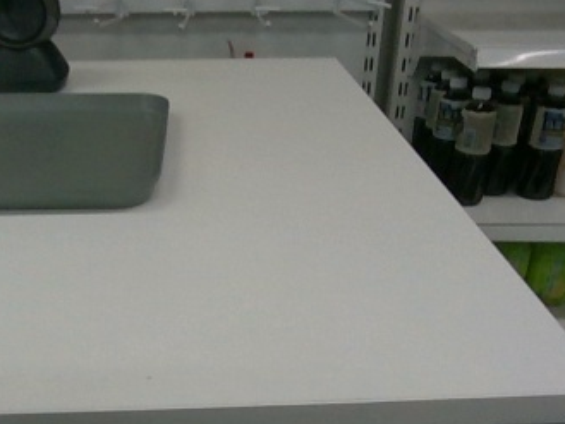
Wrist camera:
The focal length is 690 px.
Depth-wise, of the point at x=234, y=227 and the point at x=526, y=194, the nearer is the point at x=234, y=227.
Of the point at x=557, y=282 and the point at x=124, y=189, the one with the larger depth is the point at x=557, y=282.
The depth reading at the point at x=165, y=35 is one hundred thirty-nine centimetres.
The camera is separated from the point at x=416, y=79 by one hundred forty-eight centimetres.
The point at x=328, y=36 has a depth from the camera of one hundred forty-four centimetres.
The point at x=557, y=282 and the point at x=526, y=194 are twenty-four centimetres apart.
